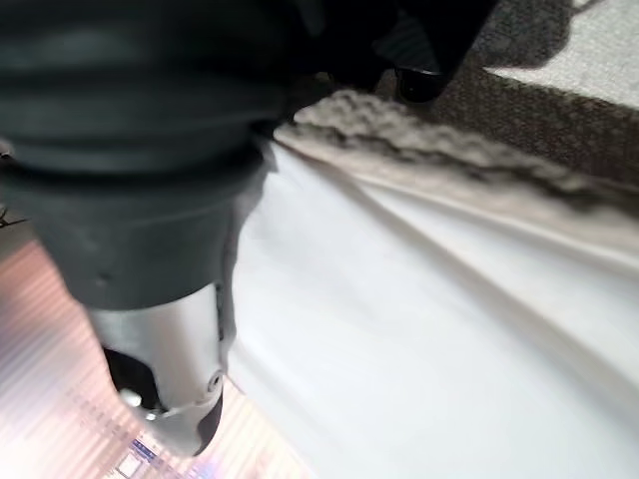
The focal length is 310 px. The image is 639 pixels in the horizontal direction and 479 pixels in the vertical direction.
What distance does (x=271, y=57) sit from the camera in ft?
0.412

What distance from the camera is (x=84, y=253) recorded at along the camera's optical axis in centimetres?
13.9

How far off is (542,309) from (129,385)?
223 millimetres

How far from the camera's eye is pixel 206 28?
0.107 m

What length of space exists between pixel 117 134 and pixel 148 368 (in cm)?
14.0

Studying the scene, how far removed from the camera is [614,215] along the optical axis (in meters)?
0.099

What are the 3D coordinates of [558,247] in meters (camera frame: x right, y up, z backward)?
(0.088, 0.002, -0.109)

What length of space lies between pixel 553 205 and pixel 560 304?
0.118ft

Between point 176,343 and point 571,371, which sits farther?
point 176,343

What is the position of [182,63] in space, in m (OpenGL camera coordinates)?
(-0.041, 0.065, -0.108)

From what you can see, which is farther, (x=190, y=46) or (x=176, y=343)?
(x=176, y=343)

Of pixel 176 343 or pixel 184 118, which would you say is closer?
pixel 184 118

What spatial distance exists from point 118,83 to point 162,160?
2.7 centimetres

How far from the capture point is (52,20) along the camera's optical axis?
0.092 m

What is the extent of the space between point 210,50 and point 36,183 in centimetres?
8.1

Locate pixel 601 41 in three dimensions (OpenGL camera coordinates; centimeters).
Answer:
(43.2, 31.1, -44.8)

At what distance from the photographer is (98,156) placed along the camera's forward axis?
11.5 centimetres

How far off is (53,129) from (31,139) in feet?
0.035

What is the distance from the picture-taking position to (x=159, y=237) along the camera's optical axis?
5.63 inches

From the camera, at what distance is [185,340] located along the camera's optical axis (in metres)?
0.186

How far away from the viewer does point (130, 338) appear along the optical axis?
177 mm
